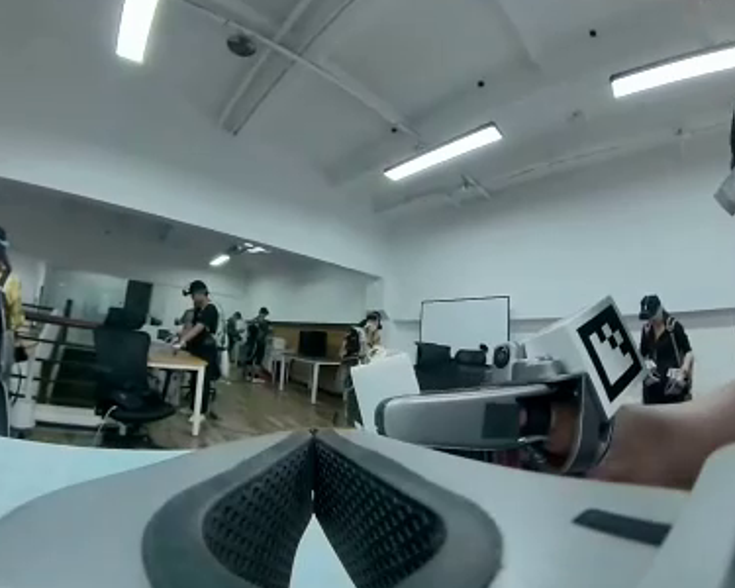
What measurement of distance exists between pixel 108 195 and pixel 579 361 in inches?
131.13

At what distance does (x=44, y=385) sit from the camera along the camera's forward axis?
2.952 m

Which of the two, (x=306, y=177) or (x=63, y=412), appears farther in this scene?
(x=306, y=177)

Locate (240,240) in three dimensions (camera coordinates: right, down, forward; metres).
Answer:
(-1.443, -0.623, 3.137)

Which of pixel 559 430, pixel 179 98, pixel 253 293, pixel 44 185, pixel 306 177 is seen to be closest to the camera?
pixel 559 430

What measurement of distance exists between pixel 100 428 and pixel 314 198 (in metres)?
3.550

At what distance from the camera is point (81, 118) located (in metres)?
1.799

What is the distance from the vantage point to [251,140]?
3.204 m

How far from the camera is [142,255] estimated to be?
4536mm

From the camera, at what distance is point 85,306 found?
4.271 metres

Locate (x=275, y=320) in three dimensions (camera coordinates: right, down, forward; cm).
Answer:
(-179.7, 53.3, 561.4)

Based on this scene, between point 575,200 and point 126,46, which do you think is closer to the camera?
point 126,46

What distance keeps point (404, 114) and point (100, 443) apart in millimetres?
4171

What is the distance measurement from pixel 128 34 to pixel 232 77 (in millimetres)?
1356

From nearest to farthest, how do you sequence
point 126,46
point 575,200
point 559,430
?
1. point 559,430
2. point 126,46
3. point 575,200

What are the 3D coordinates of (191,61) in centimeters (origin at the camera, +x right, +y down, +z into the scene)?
(-159.8, -227.0, 206.2)

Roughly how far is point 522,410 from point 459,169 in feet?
12.695

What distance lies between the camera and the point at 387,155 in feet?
11.038

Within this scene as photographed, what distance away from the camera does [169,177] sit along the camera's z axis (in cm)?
250.4

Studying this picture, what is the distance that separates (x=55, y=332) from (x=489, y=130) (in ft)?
24.116

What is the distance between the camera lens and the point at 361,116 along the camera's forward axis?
2935 mm

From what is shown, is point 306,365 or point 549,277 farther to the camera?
point 306,365

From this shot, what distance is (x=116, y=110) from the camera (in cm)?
204.4
